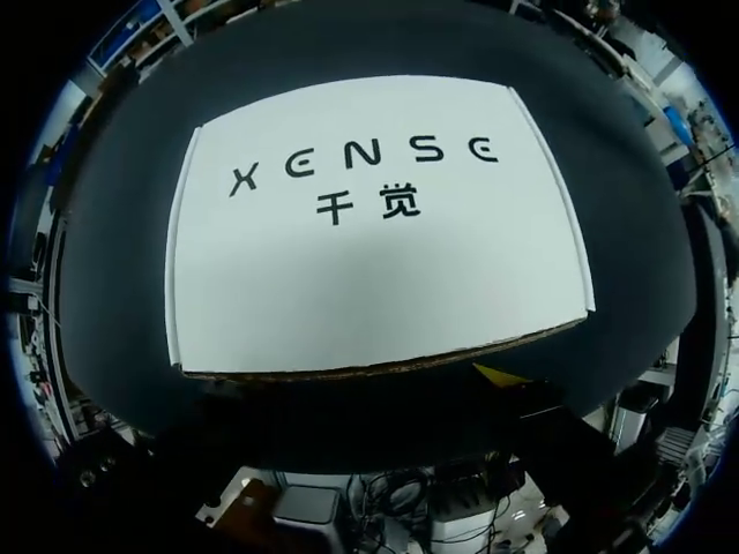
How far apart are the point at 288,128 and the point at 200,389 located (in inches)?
6.37

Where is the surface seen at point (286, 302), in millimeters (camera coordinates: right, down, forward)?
(-33, 6, 82)

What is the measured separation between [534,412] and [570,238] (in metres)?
0.08

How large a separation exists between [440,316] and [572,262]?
0.07m

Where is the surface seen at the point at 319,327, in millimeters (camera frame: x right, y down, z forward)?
(-21, 14, 81)

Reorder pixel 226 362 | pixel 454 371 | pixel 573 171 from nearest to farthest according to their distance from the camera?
1. pixel 226 362
2. pixel 454 371
3. pixel 573 171

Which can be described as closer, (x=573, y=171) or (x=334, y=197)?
(x=334, y=197)

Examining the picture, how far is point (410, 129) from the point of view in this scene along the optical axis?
90 mm

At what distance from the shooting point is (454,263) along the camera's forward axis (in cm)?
8.3

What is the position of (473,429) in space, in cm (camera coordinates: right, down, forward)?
(5.4, 8.4, 11.5)

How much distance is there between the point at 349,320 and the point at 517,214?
0.261 ft

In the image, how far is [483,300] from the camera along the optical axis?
8.2 centimetres

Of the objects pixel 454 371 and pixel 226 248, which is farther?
pixel 454 371

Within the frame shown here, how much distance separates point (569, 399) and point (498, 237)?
0.438 ft

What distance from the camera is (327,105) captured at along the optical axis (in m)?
0.09

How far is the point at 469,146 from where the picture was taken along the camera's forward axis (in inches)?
3.52

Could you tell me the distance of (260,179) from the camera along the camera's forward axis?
0.09m

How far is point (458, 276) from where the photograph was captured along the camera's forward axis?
0.08m

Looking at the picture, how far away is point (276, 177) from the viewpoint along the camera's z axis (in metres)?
0.09

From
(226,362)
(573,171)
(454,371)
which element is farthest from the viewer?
(573,171)

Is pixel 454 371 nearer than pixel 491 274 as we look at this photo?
No

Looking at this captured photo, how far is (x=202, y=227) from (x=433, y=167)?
0.337ft

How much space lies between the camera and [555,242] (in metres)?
0.09
